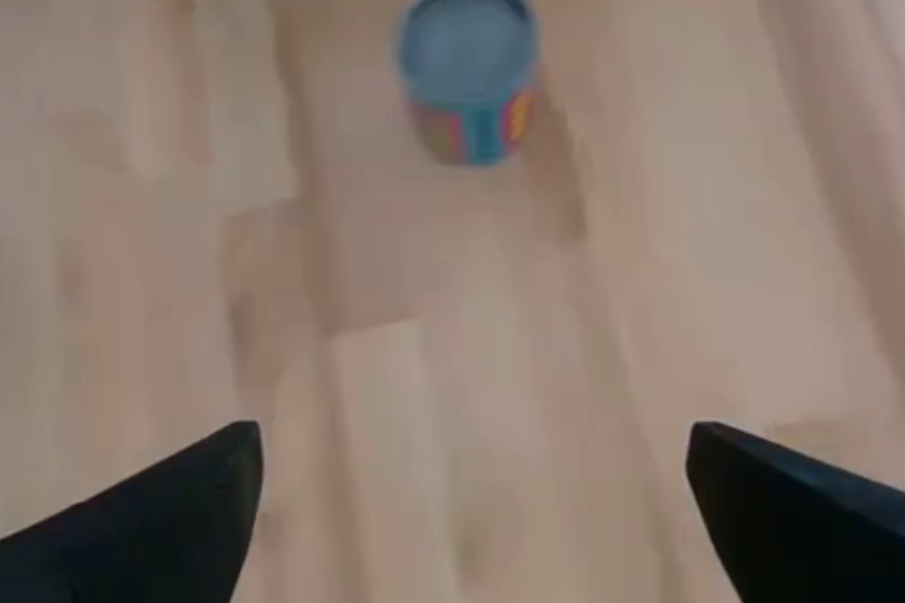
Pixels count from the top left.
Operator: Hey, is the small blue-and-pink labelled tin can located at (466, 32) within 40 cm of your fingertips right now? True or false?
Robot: True
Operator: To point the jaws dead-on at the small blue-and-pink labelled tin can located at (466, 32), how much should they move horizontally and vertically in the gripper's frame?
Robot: Right 0.7 cm, up 8.3 cm
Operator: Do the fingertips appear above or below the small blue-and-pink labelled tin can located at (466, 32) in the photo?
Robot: Below
